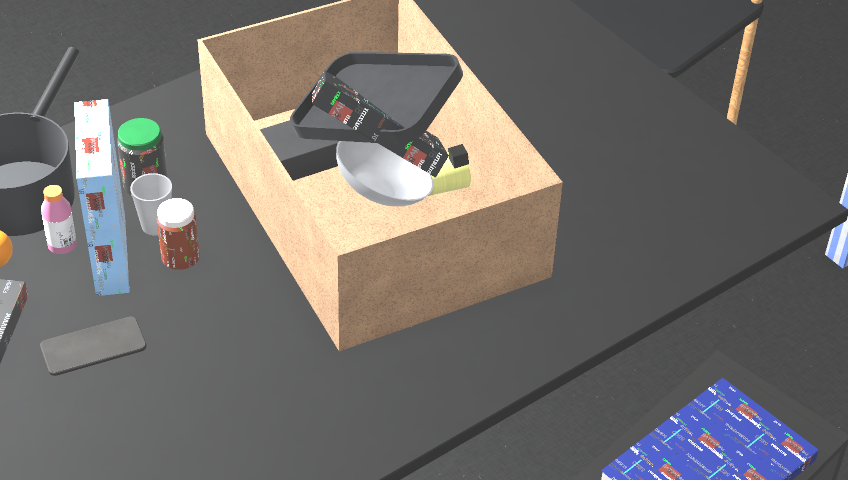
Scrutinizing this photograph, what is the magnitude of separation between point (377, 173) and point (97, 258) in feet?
1.69

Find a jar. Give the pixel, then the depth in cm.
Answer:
[178,234], 269.8 cm

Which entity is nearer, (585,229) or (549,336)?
(549,336)

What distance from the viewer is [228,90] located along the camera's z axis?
2.78m

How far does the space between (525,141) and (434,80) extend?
7.80 inches

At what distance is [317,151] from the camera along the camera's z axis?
290.9 centimetres

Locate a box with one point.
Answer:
[374, 122]

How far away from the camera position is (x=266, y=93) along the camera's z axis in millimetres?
3015

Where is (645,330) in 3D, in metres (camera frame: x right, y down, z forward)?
(0.370, 0.151, 2.703)

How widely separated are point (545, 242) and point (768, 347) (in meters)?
1.31

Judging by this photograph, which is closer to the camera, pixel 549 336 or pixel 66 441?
pixel 66 441

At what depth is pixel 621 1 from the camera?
4.04m

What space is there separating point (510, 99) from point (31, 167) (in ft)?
2.98

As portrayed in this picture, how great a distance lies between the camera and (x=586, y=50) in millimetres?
3231

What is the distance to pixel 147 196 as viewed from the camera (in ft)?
9.26

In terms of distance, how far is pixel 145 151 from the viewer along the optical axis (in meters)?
2.81

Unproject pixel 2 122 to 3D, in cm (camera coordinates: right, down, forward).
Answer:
(-75.0, -20.9, 287.6)

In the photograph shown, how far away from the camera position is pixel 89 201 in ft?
8.42

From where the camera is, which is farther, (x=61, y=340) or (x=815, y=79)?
(x=815, y=79)
